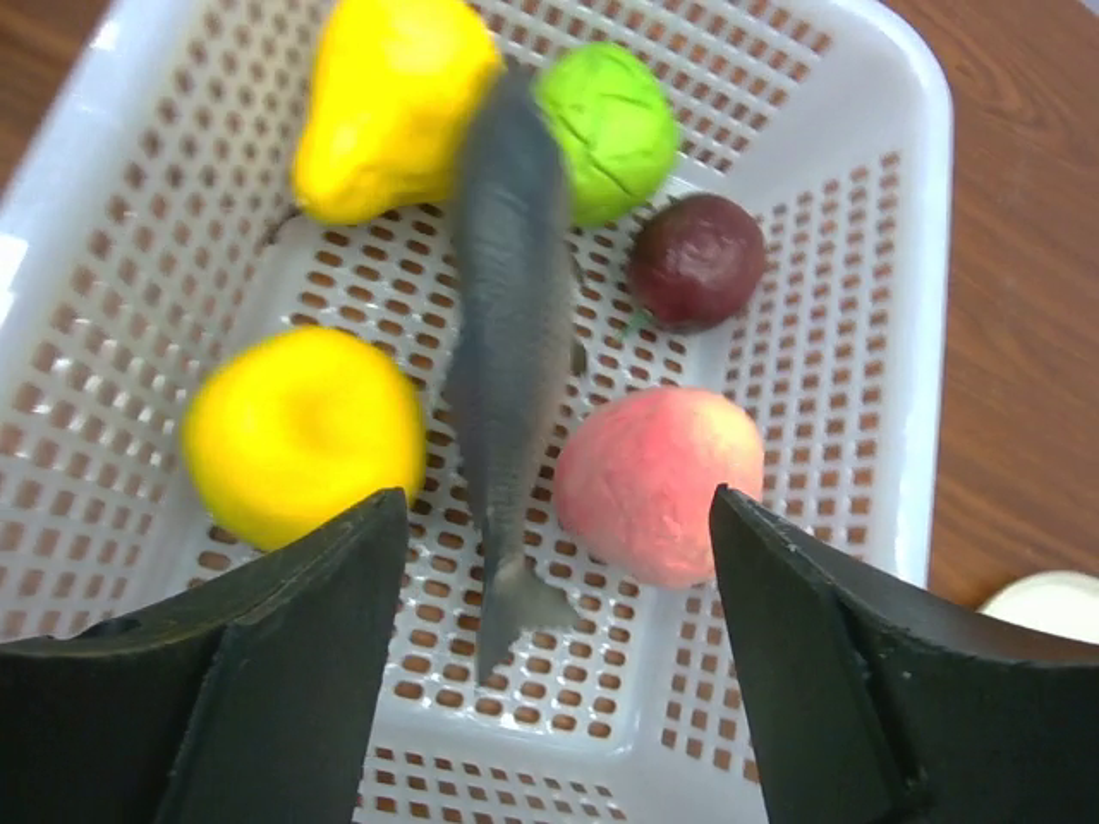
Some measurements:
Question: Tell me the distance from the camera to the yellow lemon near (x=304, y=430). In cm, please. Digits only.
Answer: 19.6

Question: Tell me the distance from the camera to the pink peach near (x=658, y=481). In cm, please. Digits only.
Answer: 22.3

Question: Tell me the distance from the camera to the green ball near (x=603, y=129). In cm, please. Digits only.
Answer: 25.1

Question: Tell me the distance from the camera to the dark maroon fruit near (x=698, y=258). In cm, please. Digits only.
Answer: 27.6

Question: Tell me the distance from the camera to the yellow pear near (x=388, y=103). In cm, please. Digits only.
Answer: 22.3

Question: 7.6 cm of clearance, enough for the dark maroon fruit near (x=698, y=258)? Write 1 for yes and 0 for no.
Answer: 1

